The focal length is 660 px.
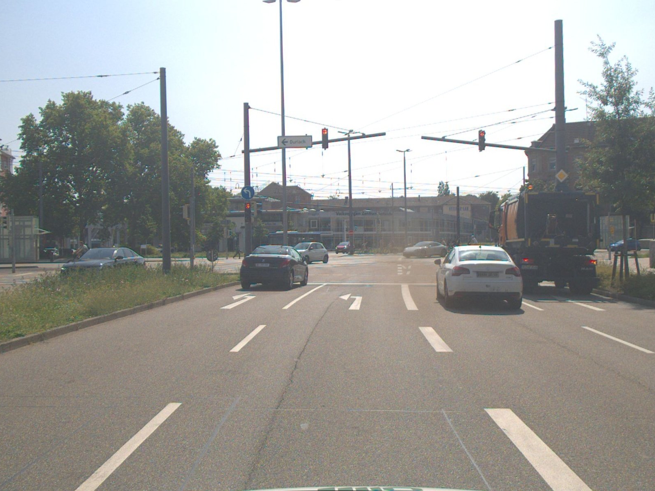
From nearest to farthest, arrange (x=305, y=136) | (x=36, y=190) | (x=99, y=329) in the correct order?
(x=99, y=329), (x=305, y=136), (x=36, y=190)

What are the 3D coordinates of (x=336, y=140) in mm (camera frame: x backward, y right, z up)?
(-28825, 380, 4379)

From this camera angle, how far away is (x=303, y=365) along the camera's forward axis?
8309 mm

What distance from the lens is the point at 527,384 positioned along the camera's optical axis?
7.28m

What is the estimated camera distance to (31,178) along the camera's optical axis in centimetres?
7989

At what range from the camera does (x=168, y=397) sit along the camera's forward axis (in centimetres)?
660

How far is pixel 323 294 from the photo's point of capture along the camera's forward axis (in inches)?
764

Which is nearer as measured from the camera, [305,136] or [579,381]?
[579,381]

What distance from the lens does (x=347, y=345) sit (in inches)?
395

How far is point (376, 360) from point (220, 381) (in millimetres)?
2357

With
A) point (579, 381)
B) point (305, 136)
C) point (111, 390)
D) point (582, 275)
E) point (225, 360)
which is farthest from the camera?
point (305, 136)

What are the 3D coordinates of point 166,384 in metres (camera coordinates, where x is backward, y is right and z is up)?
(-7.13, -1.74, -1.43)

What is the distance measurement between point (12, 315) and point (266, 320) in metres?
4.47

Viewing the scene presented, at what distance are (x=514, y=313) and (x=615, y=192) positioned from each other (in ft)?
25.6

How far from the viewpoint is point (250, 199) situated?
94.4 ft

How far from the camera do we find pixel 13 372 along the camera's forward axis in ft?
25.7

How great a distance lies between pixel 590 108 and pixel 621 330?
11.1 meters

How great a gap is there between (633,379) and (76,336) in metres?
8.19

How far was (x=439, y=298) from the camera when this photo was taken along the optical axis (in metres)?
18.3

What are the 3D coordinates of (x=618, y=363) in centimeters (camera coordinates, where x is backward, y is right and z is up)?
(-855, 378, -147)

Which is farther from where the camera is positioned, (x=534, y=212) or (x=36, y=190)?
(x=36, y=190)

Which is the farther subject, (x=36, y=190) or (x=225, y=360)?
(x=36, y=190)

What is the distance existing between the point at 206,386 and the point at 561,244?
591 inches
